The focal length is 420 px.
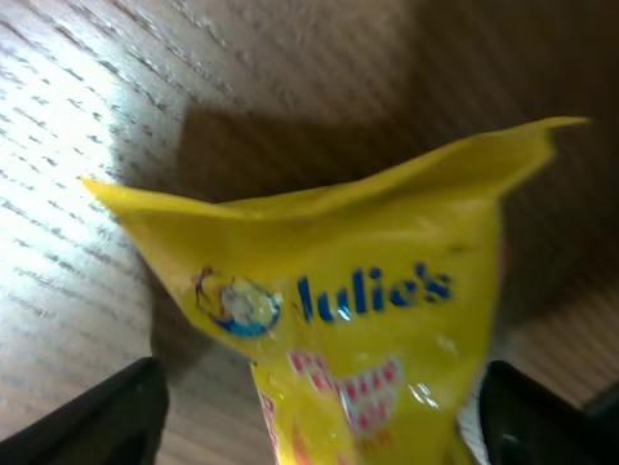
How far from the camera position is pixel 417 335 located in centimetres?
5.9

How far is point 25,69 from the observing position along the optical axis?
68mm

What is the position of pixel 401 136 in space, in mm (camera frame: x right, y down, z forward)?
(17, -18, 78)

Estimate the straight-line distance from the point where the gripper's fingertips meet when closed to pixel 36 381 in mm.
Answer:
65

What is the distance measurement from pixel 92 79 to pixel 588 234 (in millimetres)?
105

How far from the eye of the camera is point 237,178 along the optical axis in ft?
0.260

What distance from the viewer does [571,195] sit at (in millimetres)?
87

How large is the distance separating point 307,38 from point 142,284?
2.31 inches

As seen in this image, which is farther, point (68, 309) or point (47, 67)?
point (68, 309)

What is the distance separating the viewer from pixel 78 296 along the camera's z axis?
89 millimetres

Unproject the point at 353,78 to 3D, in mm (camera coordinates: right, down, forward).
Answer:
(8, -27, 73)

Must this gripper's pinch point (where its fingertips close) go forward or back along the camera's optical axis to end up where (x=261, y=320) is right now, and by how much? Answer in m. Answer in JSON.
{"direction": "back", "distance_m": 0.035}

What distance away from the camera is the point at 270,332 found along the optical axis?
6.1cm

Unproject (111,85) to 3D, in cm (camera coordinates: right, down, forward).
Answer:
(-3.3, -2.4, 7.0)

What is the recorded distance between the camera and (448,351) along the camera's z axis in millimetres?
61

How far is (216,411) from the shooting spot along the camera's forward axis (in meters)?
0.109

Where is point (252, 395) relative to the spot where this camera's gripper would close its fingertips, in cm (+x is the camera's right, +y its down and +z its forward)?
(-1.6, 0.8, 1.2)

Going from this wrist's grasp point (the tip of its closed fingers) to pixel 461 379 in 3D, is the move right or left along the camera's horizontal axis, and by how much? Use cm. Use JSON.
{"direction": "right", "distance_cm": 2.2}

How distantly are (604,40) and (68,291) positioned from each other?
11.4 centimetres

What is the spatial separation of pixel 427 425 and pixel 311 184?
1.85 inches

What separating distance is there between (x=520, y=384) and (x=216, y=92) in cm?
7.7

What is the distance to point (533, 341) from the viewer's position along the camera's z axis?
10.8cm

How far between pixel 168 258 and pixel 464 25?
6.2 centimetres
